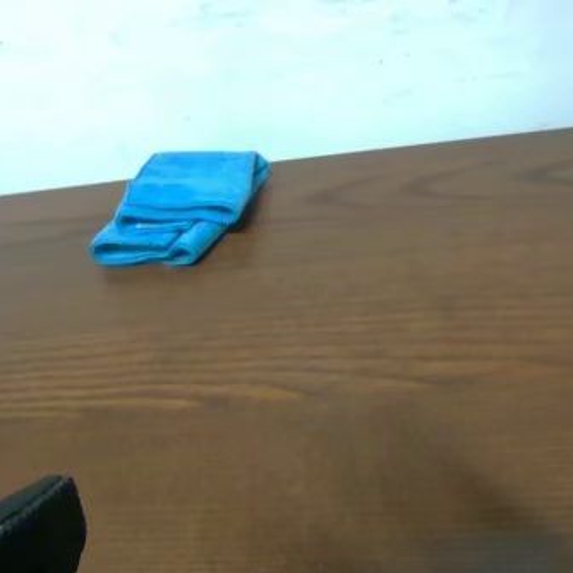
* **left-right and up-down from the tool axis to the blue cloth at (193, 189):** 12.3 cm left, then 4.8 cm down.
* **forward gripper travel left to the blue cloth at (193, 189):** 41.3 cm.
